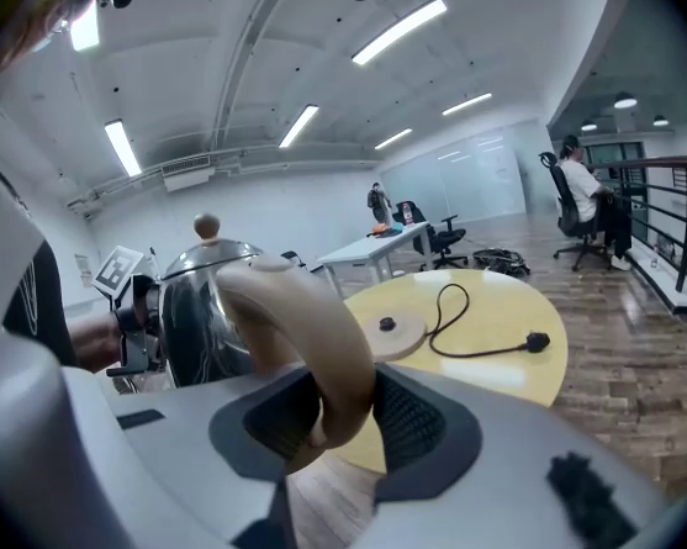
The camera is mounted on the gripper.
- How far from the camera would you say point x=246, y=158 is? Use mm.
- 3298 mm
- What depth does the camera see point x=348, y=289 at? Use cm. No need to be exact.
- 286 cm
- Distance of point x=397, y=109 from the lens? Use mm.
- 3828 mm
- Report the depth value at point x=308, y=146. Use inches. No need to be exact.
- 152 in
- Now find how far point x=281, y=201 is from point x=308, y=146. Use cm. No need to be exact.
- 149 cm
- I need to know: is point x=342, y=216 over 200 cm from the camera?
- yes
